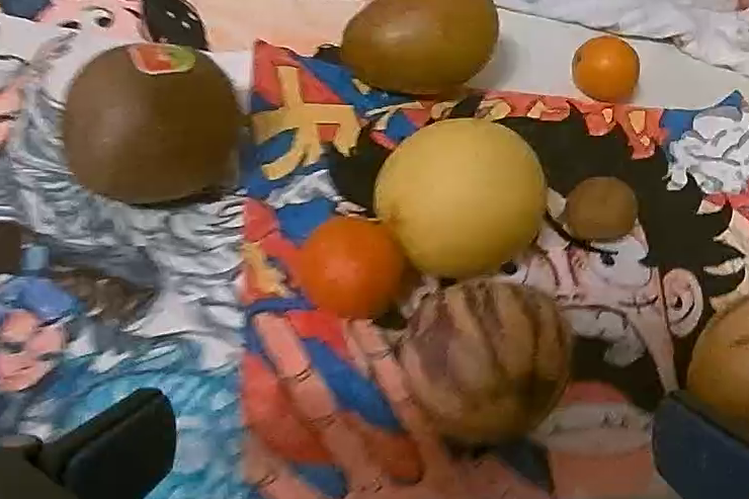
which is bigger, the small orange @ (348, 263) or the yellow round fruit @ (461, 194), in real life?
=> The yellow round fruit.
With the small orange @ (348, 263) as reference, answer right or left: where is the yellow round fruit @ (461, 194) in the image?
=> Right.
